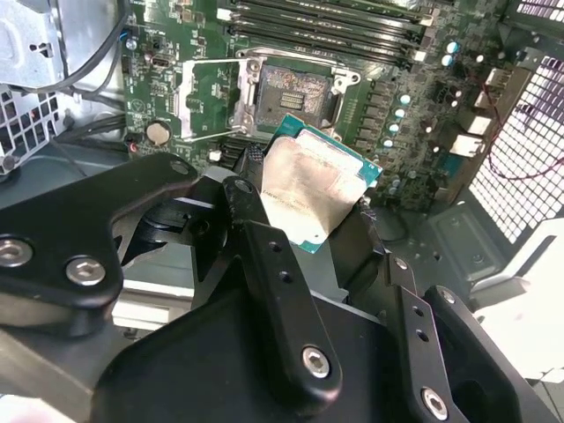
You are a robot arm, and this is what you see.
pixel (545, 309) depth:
235 mm
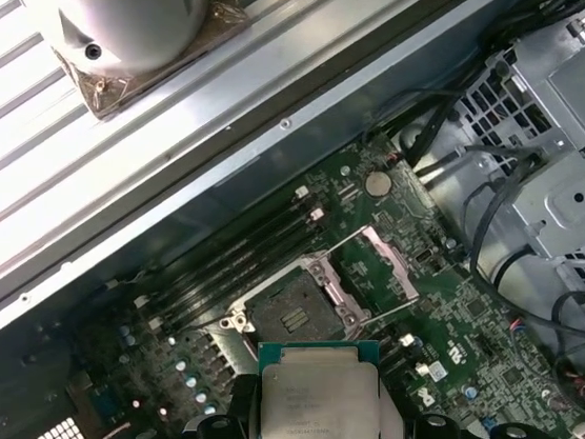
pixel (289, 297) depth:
322 mm
